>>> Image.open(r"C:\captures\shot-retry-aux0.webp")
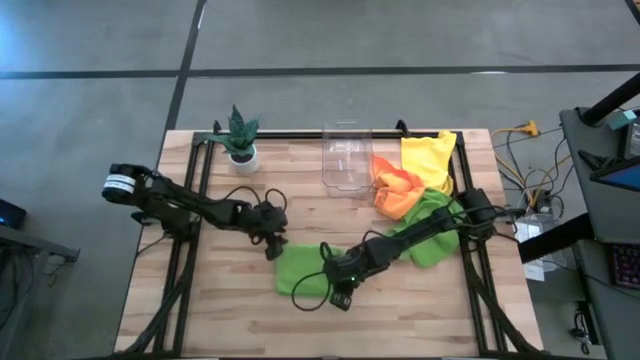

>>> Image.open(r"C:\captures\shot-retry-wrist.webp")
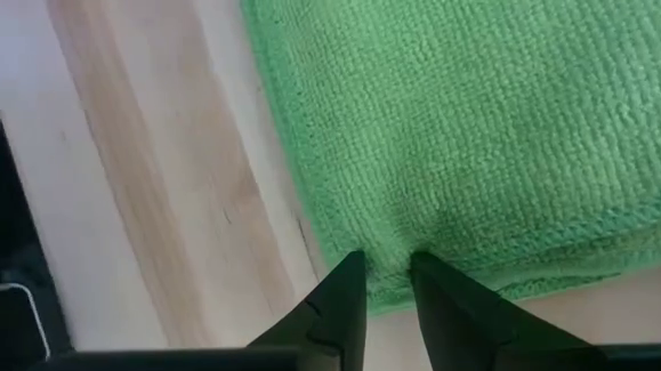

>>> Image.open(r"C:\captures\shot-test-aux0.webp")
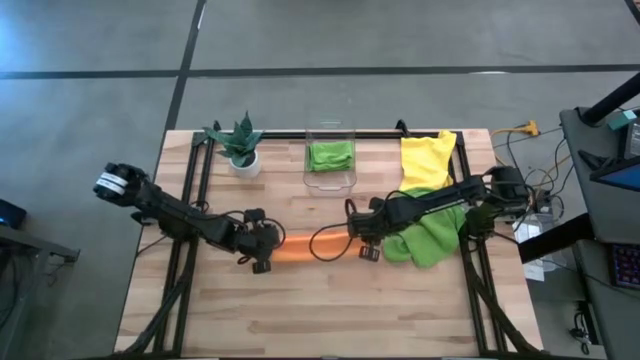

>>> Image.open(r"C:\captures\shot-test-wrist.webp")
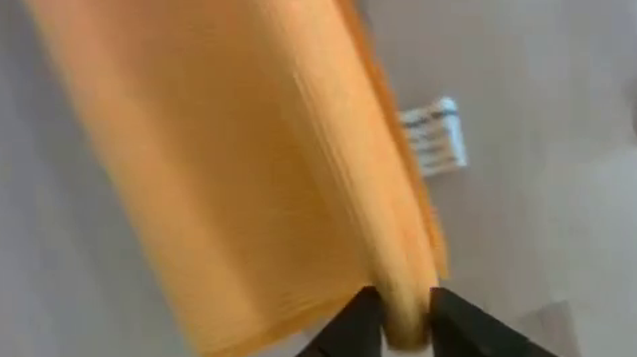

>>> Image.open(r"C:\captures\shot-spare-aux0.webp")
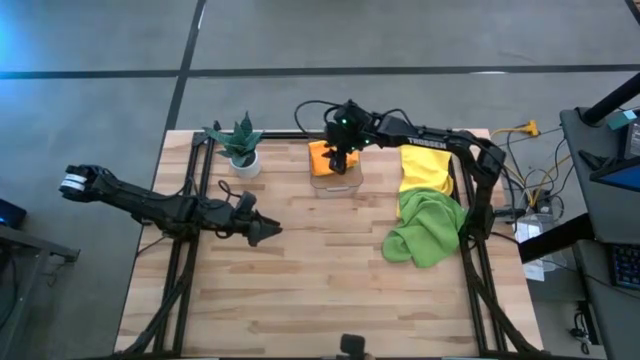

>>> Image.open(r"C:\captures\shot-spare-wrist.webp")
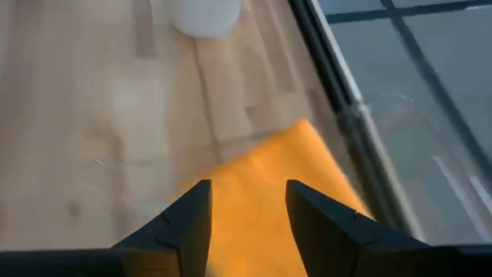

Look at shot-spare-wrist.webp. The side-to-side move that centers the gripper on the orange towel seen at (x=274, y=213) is 30 mm right.
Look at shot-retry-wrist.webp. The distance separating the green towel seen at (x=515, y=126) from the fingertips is 51 mm.
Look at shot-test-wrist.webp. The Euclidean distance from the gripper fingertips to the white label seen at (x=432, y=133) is 65 mm.
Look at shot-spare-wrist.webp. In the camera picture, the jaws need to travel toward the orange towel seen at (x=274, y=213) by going down.
